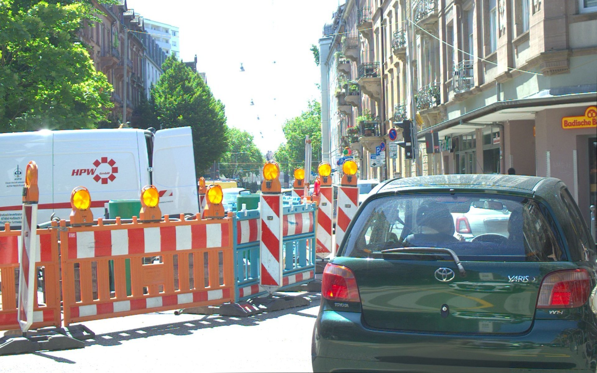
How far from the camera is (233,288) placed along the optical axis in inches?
454

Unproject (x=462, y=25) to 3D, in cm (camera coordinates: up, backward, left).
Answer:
(577, -3942, -613)

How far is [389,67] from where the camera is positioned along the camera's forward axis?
64.4 m

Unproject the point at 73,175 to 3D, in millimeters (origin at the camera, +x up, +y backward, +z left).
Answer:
(138, -20790, 4358)

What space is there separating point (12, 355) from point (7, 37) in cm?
2285

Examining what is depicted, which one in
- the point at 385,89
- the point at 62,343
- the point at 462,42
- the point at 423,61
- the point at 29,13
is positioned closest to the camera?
the point at 62,343

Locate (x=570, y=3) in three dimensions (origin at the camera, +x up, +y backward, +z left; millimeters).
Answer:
(4072, -24363, -6274)

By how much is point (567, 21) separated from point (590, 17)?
1.74 ft

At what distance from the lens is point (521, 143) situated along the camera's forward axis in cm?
2866

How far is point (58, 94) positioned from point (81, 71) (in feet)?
3.51

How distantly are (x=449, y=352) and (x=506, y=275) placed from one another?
1.65ft

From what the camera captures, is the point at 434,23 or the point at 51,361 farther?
the point at 434,23

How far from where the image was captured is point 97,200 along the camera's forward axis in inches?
812

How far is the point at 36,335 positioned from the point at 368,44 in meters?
71.3

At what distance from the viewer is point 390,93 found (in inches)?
2488

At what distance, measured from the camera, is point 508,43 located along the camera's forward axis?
1170 inches

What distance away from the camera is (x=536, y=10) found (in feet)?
92.2

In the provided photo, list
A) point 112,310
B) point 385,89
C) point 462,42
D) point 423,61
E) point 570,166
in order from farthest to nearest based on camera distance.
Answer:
point 385,89
point 423,61
point 462,42
point 570,166
point 112,310

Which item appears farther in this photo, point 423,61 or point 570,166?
point 423,61

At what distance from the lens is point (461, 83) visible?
3884cm

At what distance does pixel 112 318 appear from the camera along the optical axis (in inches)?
438

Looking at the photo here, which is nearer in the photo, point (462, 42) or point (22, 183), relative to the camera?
point (22, 183)

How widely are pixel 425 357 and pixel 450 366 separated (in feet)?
0.47
